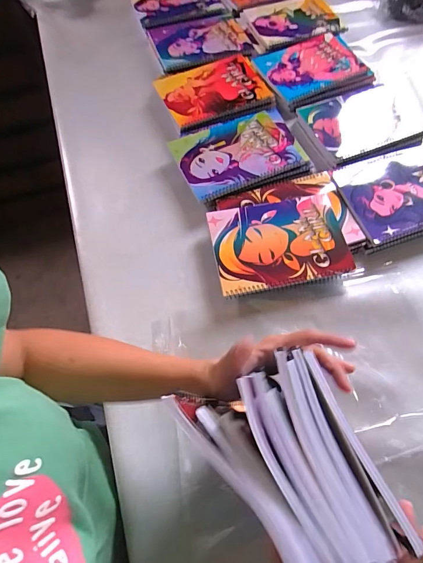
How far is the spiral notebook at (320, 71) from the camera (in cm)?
72.0
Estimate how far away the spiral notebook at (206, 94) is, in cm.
68.0
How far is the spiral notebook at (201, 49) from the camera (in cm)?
75.2
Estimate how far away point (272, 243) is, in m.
0.525
